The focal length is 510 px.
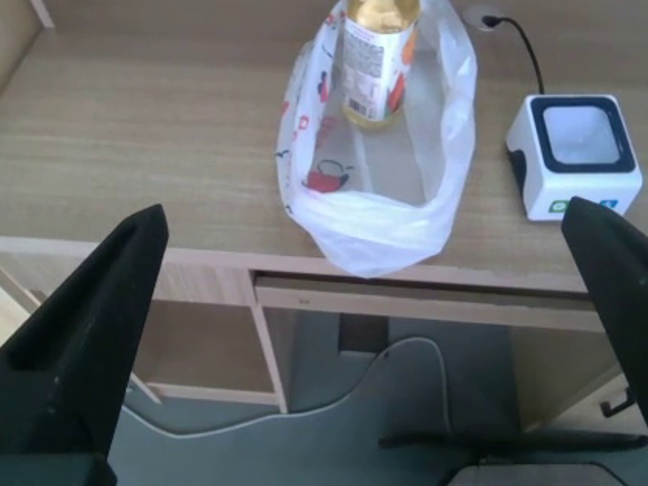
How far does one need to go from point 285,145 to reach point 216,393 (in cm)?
69.3

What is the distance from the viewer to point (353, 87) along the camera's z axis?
0.541 meters

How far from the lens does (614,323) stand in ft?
0.361

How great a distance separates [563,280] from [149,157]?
1.429 ft

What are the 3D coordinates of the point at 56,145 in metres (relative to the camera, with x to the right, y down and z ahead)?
(-0.295, -0.107, 0.557)

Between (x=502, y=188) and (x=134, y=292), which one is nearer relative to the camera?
(x=134, y=292)

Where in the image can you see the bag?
(379,185)

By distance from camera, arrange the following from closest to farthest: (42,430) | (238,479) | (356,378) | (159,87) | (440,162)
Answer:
(42,430), (440,162), (159,87), (238,479), (356,378)

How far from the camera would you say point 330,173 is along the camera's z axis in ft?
1.776

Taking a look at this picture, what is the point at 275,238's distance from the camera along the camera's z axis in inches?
19.51

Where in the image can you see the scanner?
(577,154)

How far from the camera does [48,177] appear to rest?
1.742 ft

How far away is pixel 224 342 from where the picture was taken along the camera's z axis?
106.6 centimetres

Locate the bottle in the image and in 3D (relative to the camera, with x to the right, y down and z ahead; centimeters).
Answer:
[373,45], at (4.6, -18.7, 48.8)

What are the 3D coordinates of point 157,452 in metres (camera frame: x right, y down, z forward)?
(-0.346, 0.436, 1.058)

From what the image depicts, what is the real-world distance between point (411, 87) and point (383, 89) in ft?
0.290

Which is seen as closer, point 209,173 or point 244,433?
point 209,173

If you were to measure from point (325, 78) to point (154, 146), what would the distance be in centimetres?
20.4

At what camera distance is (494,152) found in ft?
1.852

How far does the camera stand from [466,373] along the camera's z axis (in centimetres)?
115.1
